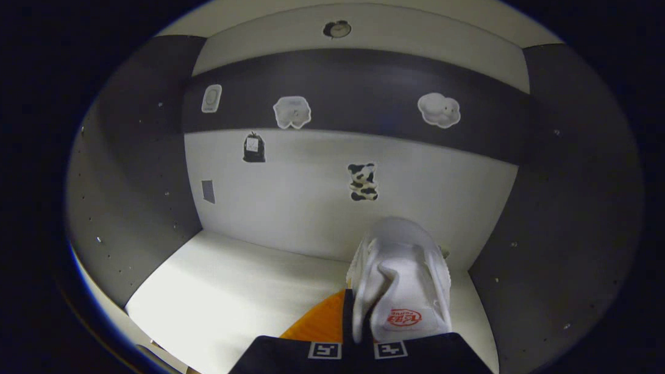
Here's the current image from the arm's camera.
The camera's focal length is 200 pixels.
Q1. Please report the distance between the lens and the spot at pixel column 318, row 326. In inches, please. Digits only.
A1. 3.1

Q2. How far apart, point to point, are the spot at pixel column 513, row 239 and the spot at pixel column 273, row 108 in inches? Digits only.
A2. 13.5

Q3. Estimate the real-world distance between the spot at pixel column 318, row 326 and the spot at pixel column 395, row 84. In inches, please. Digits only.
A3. 9.4

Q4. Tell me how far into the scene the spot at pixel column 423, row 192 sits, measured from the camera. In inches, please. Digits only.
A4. 8.2

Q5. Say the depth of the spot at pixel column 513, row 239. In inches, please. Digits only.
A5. 5.9

